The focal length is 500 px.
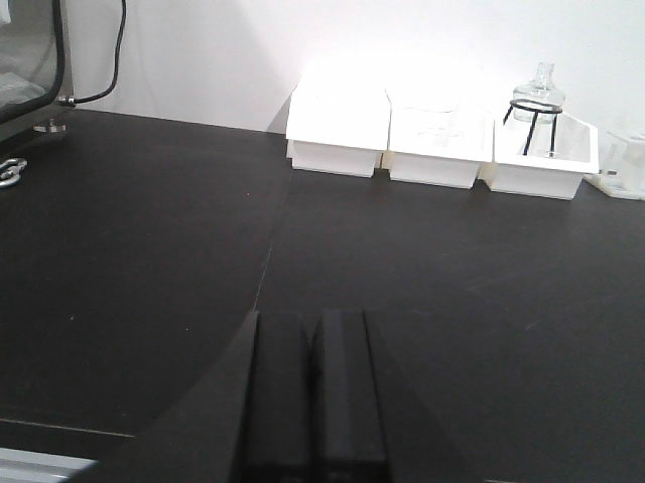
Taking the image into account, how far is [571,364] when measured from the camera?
0.410m

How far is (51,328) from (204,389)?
13.97 inches

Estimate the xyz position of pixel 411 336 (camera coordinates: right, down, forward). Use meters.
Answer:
(0.087, 0.098, 0.422)

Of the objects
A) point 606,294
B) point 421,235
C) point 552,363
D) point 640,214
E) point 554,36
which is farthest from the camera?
point 554,36

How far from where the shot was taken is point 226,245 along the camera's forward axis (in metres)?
0.536

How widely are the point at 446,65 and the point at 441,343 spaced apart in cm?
63.9

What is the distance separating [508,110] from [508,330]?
1.657 feet

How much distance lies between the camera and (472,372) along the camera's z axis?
15.30 inches

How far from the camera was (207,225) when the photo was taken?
574mm

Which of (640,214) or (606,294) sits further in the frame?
(640,214)

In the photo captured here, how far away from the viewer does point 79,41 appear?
3.036ft

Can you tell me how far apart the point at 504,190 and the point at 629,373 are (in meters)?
0.423

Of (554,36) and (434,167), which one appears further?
(554,36)

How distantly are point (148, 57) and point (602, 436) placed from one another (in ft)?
2.934

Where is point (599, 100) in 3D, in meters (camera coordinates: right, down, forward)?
(0.535, -0.222, 0.921)

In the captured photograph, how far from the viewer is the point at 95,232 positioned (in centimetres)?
53.2

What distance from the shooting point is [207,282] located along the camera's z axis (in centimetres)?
46.5

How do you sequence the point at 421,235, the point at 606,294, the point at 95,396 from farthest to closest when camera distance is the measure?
the point at 421,235 > the point at 606,294 > the point at 95,396

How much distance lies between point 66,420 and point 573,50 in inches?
37.25

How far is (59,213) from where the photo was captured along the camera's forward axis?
1.853 feet

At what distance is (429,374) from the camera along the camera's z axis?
381mm

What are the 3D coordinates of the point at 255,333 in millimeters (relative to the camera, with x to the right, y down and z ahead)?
(-11, 24, 105)

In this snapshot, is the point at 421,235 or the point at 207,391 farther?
the point at 421,235
